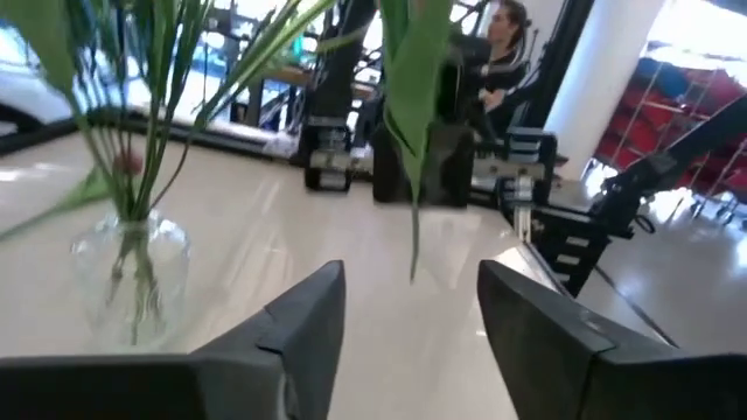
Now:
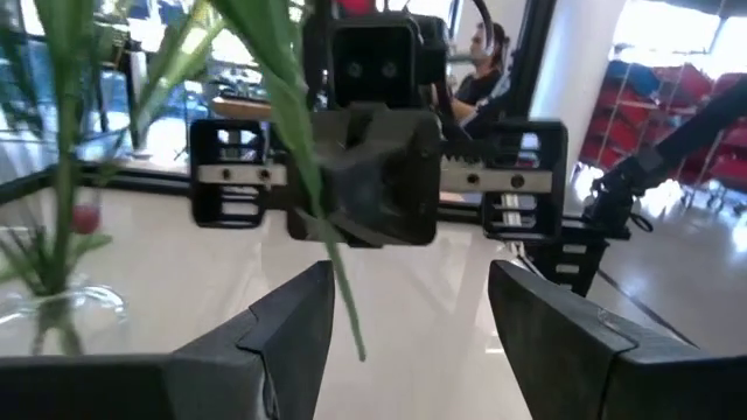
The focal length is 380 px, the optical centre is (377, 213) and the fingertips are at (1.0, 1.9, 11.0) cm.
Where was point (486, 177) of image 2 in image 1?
[501, 168]
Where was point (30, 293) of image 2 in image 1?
[118, 218]
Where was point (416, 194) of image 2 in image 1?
[456, 182]
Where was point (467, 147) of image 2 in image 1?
[492, 146]
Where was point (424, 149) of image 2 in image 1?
[464, 154]
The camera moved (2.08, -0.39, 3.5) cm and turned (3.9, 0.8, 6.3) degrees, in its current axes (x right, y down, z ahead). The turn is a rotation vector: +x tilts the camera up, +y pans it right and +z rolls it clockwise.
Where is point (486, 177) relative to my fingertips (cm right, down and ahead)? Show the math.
Match in image 1: (501, 168)
Lens distortion: too large to triangulate
Depth by eye ≈ 18.2 cm
Right of the camera = (x − centre x) × depth / focal length = (486 − 377) × 18.2 / 380 = 5.2 cm
Down from the camera = (y − centre y) × depth / focal length = (177 − 213) × 18.2 / 380 = -1.7 cm
From the fingertips = (right, down, depth) − fingertips = (5.2, -1.7, 18.2) − (1.0, 1.9, 11.0) = (4.2, -3.6, 7.2) cm
Between the fingers? no
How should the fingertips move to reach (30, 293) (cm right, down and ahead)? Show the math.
Match in image 1: (118, 218)
Lens distortion: small
Corrected for the turn = (118, 218) rotated by (-3.9, -0.8, -6.3) degrees = (112, 273)
Shift in x = 112 − 30 = 82 px
Pixels from centre = 112 − 377 = -265 px
Depth = (focal length × move right − pixels from centre × move ahead) / shift = (380 × 2.08 − (-265) × 3.5) / 82 = (790.4 − (-927.5)) / 82 = 1717.9 / 82 = 21.0 cm
Right of the camera ≈ -19.5 cm
Down from the camera ≈ 4.5 cm
From the fingertips = (right, down, depth) − fingertips = (-19.5, 4.5, 21.0) − (1.0, 1.9, 11.0) = (-20.5, 2.6, 10.0) cm
Between the fingers? no
